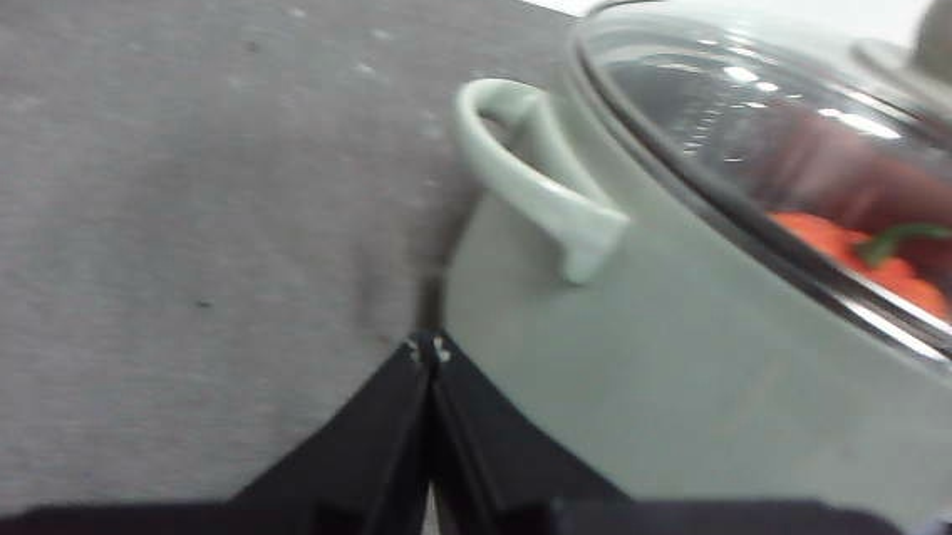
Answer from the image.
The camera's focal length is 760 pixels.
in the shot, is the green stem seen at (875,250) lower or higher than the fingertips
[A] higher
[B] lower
[A]
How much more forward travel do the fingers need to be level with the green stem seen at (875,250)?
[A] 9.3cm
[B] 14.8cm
[B]
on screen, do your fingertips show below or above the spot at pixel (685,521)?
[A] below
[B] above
[B]
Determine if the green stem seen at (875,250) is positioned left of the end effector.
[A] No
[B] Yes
[A]
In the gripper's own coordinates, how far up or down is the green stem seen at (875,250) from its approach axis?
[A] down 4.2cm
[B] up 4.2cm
[A]
